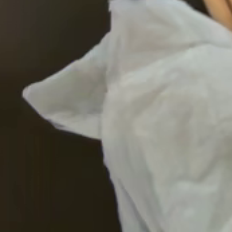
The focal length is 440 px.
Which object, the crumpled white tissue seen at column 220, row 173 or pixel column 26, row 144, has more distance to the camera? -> pixel column 26, row 144
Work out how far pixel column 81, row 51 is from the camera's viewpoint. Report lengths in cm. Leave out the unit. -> 14.2
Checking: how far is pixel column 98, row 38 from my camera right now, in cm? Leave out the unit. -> 14.2
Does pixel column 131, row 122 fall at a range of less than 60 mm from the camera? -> no
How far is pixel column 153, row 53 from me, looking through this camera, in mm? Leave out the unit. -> 126
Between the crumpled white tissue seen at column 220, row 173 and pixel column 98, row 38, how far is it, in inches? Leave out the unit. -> 2.4
